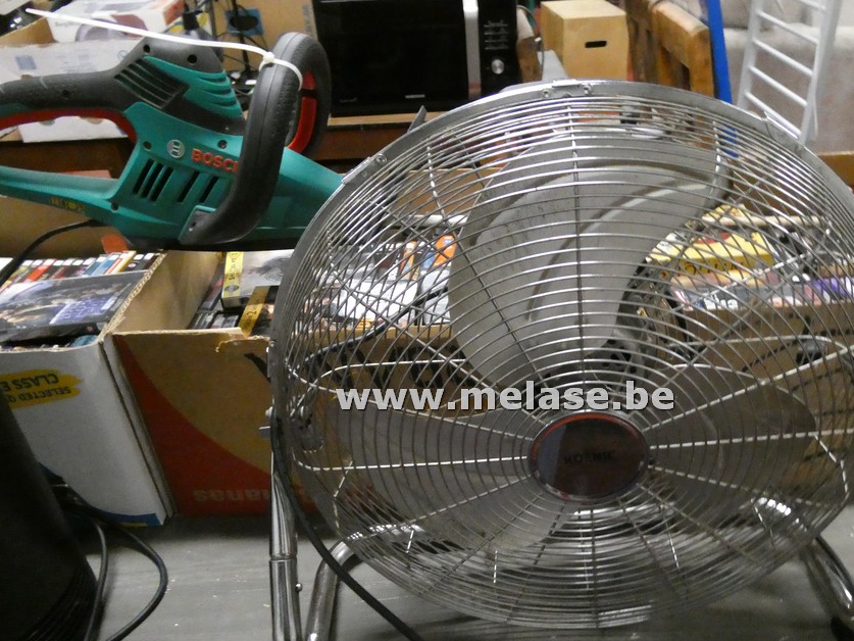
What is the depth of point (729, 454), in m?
0.647
